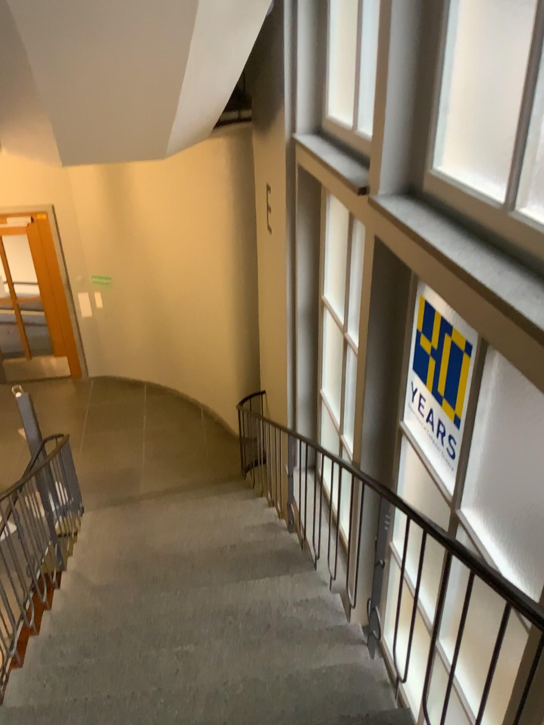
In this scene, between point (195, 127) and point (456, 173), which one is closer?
point (456, 173)

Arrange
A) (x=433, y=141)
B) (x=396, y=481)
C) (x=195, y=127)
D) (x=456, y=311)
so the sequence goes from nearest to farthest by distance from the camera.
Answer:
(x=456, y=311)
(x=433, y=141)
(x=396, y=481)
(x=195, y=127)

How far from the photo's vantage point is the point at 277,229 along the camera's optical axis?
4.61m

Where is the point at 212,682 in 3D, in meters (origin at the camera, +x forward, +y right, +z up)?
(2.45, -0.24, -1.34)

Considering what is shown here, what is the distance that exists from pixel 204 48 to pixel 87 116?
3.06 ft

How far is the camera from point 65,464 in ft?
16.1

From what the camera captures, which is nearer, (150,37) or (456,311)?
(456,311)

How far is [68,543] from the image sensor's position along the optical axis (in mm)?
4301

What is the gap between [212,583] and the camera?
349cm

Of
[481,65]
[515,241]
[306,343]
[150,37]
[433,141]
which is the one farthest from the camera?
[306,343]

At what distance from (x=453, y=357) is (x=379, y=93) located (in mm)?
1114

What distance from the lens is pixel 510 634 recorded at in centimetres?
178

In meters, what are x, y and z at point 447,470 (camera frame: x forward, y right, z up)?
(2.53, 0.75, -0.49)

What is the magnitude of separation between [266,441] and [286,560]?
128cm

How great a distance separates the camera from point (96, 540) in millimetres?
4434

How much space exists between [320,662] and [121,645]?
93 centimetres

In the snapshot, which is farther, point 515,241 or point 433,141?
point 433,141

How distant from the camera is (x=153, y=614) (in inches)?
123

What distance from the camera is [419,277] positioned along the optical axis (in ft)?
7.59

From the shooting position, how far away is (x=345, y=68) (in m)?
3.43

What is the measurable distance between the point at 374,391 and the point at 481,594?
1.32 meters

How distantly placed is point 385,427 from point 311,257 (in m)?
1.76

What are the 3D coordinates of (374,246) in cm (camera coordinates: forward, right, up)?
(280, 48, 51)
